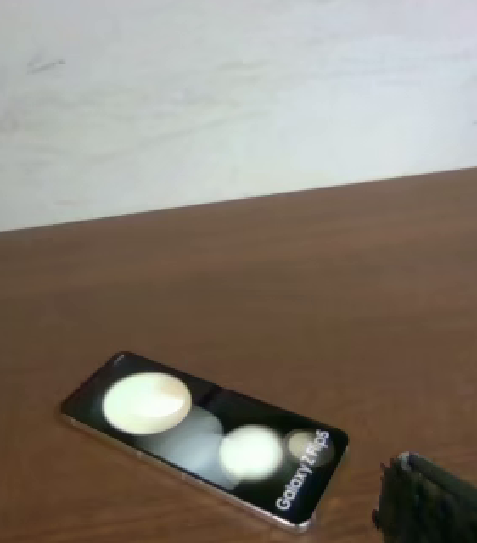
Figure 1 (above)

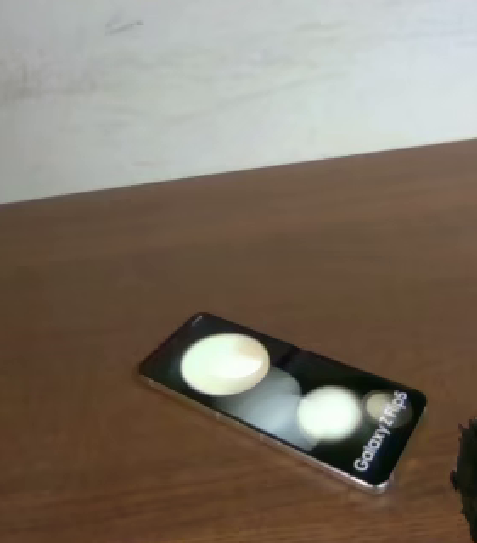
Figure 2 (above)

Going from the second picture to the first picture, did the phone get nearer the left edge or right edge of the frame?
Left edge.

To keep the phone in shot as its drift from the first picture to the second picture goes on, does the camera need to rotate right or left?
Right.

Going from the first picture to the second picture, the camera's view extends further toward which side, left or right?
Left.

